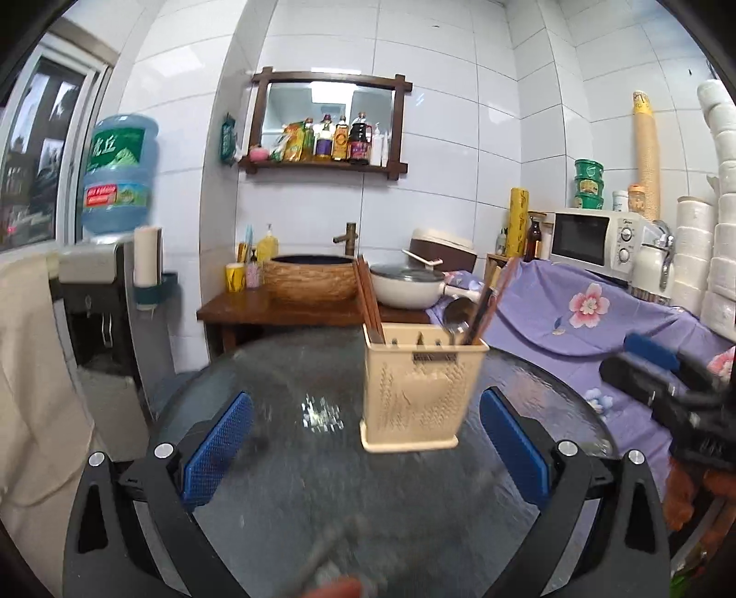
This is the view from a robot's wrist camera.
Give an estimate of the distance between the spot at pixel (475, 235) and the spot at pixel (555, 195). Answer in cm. That's roughly 49 centimetres.
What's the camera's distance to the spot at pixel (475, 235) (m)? 1.38 metres or so.
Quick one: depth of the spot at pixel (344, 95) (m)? Somewhere near 1.08 metres.
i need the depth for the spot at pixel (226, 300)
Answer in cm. Somewhere near 96 centimetres.
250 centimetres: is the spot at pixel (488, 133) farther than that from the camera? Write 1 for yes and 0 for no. 0
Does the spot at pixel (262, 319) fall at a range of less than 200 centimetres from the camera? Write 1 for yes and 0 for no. 1
